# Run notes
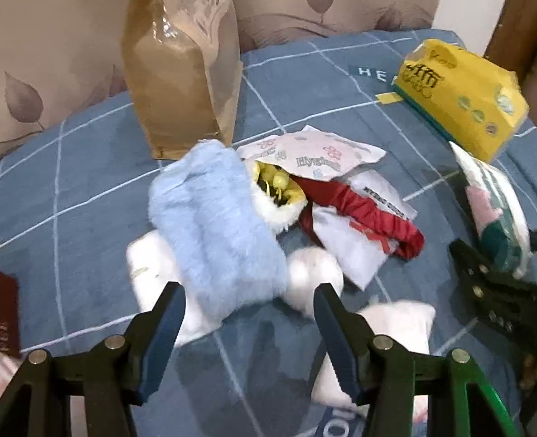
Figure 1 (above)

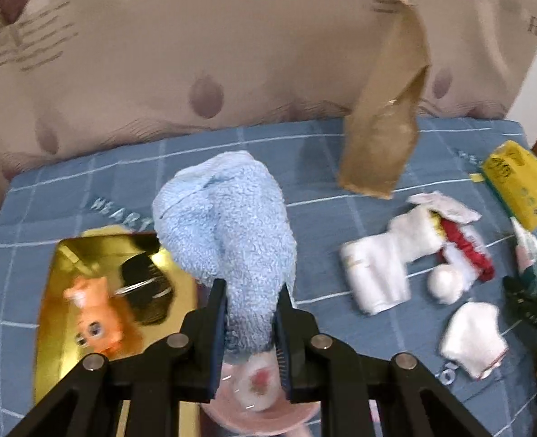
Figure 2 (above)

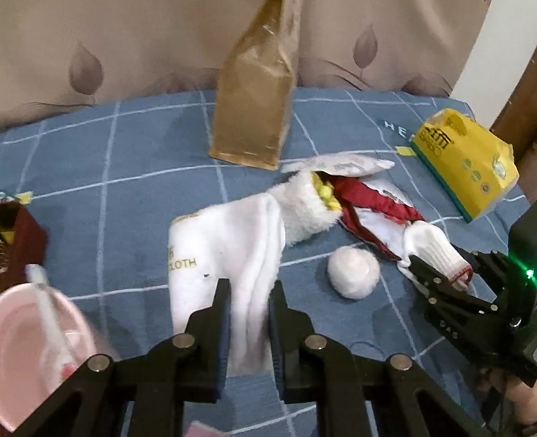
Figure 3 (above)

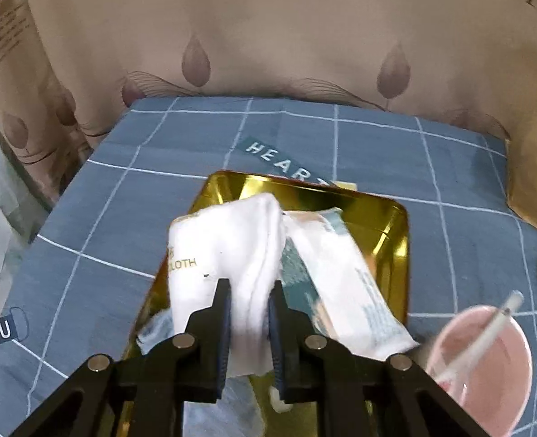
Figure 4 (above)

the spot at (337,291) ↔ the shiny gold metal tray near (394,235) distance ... 10.7cm
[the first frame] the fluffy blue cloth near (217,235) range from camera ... 14.4cm
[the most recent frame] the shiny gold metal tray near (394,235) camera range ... 22.2cm
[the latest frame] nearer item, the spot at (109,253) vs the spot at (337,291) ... The spot at (337,291)
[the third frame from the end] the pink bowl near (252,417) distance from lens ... 17.2cm
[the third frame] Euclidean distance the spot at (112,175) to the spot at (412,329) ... 34.0cm
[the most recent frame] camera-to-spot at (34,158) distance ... 40.3cm
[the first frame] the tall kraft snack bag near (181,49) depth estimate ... 15.2cm
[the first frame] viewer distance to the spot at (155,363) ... 7.4cm
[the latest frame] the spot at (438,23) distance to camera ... 23.8cm
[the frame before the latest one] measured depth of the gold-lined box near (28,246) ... 17.6cm
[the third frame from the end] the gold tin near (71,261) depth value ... 27.1cm
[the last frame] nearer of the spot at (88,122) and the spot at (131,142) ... The spot at (131,142)
